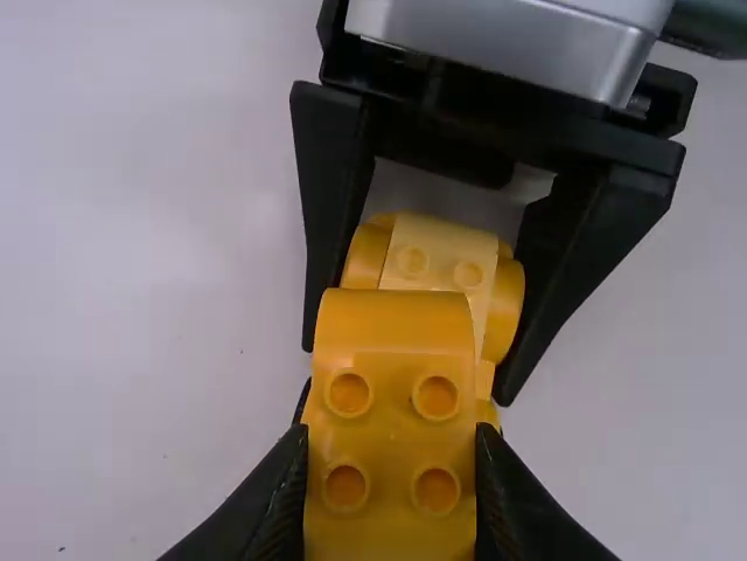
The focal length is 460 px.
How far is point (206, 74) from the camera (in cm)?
20.5
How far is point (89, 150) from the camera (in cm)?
19.3
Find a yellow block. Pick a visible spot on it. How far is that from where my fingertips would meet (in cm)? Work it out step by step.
Where the fingertips would meet: pixel (385, 450), depth ≈ 9.5 cm
Yellow block: pixel (390, 414), depth ≈ 8.7 cm
Ahead = object depth − fingertip depth = 8.7 − 9.5 = -0.8 cm
Right of the fingertips ≈ 0.1 cm
Down from the fingertips ≈ -1.0 cm
Straight-line distance = √(ahead² + right² + down²) = √((-0.8)² + 0.1² + (-1.0)²) = 1.3 cm
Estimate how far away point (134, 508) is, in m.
0.149
